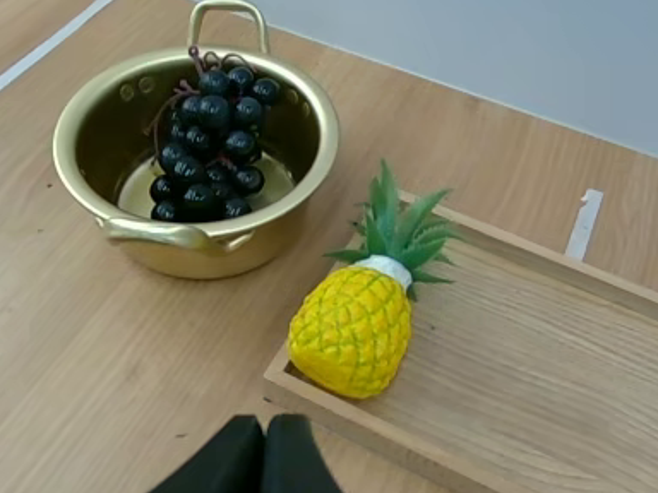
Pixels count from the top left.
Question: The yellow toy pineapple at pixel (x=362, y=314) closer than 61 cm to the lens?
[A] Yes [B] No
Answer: A

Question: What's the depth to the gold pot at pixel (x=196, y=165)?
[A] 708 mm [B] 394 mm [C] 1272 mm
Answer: B

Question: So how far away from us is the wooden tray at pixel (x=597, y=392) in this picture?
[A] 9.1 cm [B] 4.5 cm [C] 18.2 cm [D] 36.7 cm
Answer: D

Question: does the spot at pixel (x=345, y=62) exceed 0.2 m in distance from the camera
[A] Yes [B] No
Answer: A

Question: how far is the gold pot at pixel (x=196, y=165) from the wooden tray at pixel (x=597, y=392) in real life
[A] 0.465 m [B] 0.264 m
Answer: B

